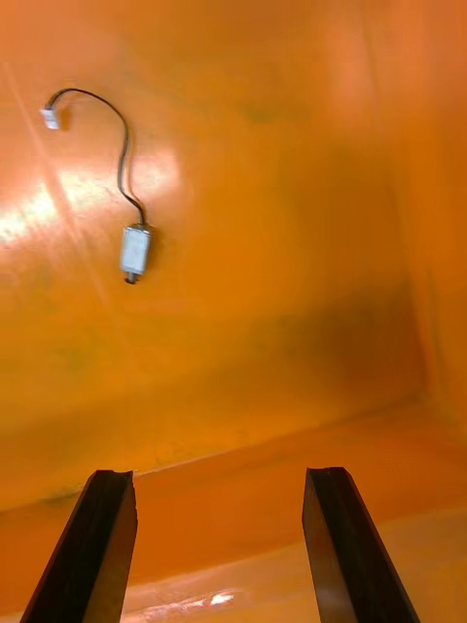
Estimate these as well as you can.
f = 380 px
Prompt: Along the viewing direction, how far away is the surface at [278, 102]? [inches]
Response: 6.6in

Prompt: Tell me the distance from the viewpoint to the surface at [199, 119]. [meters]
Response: 0.169m

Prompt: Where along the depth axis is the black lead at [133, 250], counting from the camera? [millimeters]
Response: 175mm

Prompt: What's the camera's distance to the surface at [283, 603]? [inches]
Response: 6.7in

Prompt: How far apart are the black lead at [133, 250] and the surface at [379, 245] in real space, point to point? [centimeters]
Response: 11.9cm

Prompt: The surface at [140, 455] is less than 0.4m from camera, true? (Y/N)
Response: Y

